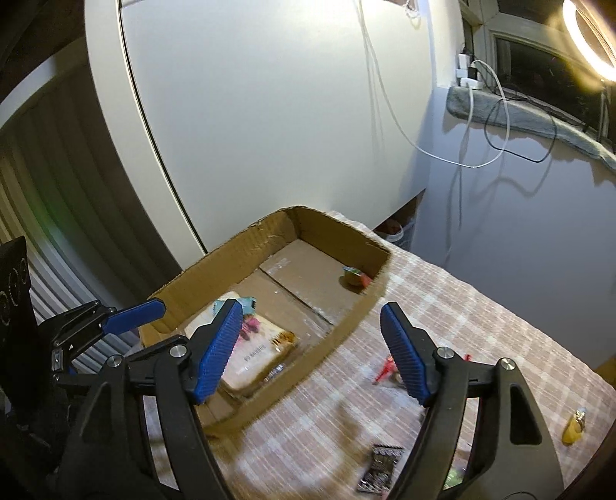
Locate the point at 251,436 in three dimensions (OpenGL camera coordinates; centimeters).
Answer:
(-5.4, -18.3, -16.3)

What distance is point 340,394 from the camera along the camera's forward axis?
0.191 metres

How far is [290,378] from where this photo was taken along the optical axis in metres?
0.176

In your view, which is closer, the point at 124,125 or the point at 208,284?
the point at 124,125

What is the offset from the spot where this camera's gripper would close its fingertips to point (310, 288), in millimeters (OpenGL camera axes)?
(1, -20, -157)

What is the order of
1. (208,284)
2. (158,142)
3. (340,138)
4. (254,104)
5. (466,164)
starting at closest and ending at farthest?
(158,142), (254,104), (208,284), (340,138), (466,164)

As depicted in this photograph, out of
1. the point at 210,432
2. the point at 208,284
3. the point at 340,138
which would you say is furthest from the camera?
the point at 340,138

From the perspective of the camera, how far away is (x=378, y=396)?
182 mm

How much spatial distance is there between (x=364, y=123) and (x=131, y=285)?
1.736 ft

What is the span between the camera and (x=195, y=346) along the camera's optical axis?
0.250 ft

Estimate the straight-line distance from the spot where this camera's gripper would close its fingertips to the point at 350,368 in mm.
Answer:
126

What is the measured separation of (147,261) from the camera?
0.360m

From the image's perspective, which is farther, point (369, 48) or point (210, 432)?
point (369, 48)

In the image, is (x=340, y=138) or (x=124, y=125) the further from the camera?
(x=340, y=138)

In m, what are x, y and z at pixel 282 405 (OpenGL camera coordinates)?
(-0.025, -0.157, -0.188)

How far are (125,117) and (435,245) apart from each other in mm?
863

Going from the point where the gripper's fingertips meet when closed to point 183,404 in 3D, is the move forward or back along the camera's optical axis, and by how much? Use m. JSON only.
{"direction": "back", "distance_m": 0.081}

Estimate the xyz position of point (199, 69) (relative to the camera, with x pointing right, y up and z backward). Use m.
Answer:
(-0.118, 0.185, -0.182)

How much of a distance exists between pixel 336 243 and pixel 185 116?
0.237 metres

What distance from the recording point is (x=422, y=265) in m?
0.288

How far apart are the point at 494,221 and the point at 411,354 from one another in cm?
65.7

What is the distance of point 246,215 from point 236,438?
0.275 m

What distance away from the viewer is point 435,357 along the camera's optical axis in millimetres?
69

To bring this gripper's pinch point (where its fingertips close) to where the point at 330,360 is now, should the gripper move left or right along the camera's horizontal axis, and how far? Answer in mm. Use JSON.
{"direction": "right", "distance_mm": 21}

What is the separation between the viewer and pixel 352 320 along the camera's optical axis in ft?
0.703

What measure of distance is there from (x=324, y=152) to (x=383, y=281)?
8.82 inches

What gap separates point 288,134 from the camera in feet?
0.978
